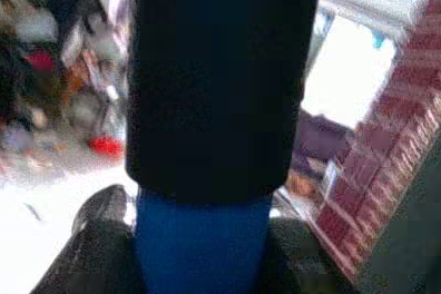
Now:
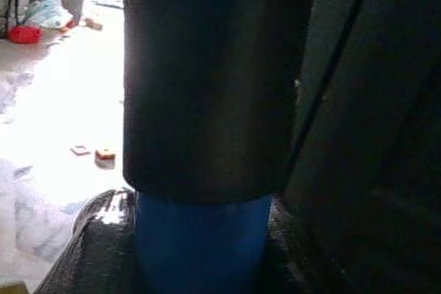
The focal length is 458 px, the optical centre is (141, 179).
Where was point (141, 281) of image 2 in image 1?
on the gripper
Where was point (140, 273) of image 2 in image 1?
on the gripper
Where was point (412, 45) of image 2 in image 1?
out of view
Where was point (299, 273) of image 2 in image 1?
on the gripper
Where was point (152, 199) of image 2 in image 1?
on the gripper
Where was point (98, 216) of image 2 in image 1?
on the gripper
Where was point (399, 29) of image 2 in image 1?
out of view
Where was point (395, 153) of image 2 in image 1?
out of view
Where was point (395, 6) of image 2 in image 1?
out of view
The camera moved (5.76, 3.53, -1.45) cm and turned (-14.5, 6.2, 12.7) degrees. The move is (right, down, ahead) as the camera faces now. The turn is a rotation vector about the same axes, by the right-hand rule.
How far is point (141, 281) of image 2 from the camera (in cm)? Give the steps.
Same point in image 1: it moves with the camera, so can't triangulate
Depth by eye: about 7.0 cm
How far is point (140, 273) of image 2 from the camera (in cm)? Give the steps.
Same point in image 1: it moves with the camera, so can't triangulate
Depth by eye: about 7.0 cm
